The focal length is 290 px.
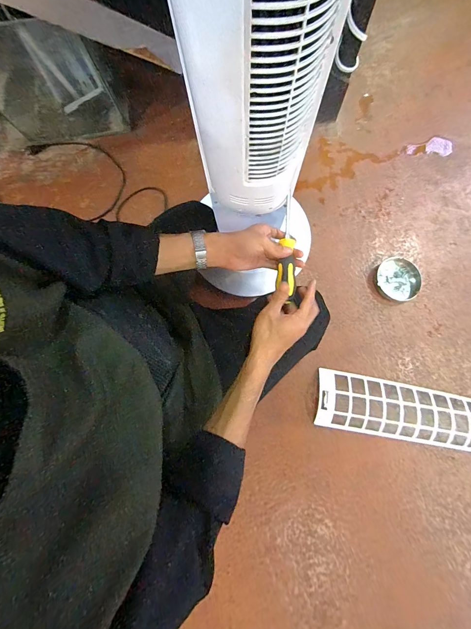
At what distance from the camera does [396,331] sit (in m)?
0.771

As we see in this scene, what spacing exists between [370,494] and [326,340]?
0.361 metres

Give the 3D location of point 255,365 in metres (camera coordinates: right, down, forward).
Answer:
(0.031, 0.061, 0.421)

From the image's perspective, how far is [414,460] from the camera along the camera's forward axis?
0.746 m

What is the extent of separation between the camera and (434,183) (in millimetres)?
793

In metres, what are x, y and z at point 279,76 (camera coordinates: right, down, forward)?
(0.040, -0.217, 0.227)

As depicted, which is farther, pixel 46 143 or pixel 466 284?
pixel 46 143

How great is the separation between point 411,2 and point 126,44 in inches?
43.30

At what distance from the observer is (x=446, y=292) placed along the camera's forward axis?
0.772 m

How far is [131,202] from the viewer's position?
84.8cm

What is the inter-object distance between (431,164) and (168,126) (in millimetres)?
828

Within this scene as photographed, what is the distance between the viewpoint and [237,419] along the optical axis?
414mm

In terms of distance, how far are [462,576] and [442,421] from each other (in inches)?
12.47

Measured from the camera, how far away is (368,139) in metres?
0.819

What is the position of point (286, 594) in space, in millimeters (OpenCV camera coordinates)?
(118, 583, 742)

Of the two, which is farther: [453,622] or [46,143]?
[46,143]

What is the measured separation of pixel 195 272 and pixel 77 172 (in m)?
0.516

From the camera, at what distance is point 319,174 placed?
822 millimetres

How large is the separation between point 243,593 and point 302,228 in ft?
2.754

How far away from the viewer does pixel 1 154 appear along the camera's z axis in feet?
2.843

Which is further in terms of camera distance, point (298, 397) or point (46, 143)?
point (46, 143)
